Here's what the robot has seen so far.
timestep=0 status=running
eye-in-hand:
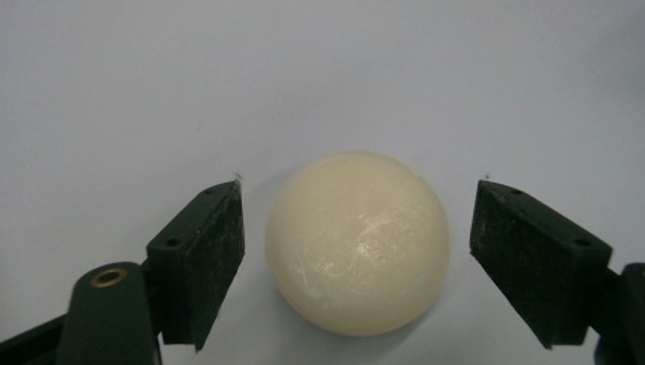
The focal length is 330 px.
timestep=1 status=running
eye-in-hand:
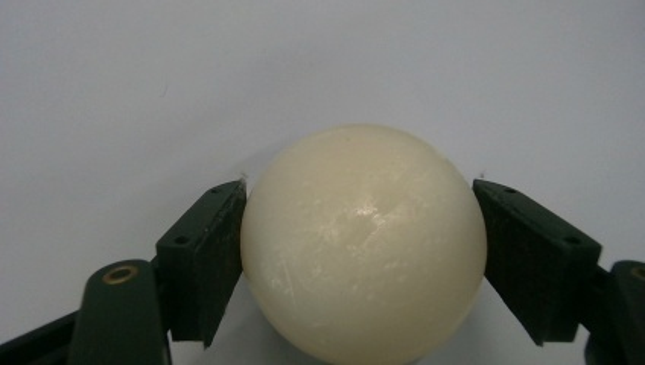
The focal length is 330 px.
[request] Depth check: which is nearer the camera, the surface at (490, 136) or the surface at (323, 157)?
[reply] surface at (323, 157)
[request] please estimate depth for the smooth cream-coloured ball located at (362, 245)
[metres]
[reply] 0.071
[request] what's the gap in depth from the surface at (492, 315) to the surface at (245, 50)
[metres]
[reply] 0.049
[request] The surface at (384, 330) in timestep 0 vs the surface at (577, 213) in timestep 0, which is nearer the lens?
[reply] surface at (384, 330) in timestep 0
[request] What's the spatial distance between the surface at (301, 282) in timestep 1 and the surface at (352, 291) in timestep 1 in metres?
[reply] 0.011
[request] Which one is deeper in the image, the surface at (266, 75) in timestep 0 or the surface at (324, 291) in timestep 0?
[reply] surface at (266, 75) in timestep 0
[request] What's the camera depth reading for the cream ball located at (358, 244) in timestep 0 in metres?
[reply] 0.105
